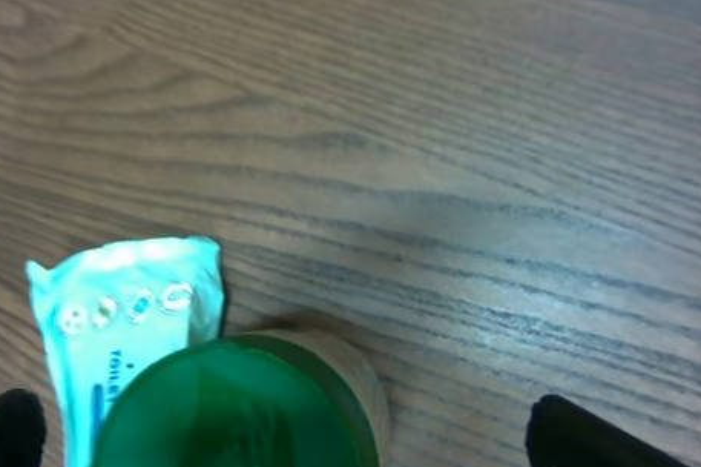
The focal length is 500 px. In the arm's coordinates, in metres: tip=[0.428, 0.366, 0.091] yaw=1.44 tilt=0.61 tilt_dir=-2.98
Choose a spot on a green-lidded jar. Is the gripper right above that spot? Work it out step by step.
Green-lidded jar: pixel (232, 432)
Going straight down, the gripper lands at: (307, 406)
Offset right in the image ≈ -0.016 m
Offset up in the image ≈ -0.006 m
Image right, in the arm's axes = (cos(yaw), sin(yaw)) = (cos(1.44), sin(1.44)) = (0.130, 0.991)
Image up, in the arm's axes = (-sin(yaw), cos(yaw)) = (-0.991, 0.130)
Move = offset right × image right + offset up × image up = -0.016 × (0.130, 0.991) + (-0.006) × (-0.991, 0.130) = (0.004, -0.017) m
New position = tip + move = (0.428, 0.366) + (0.004, -0.017) = (0.432, 0.349) m
Distance to move = √(0.004² + (-0.017)²) = 0.017 m
Lined up (within 0.02 m)? 0.017 < 0.02, so yes
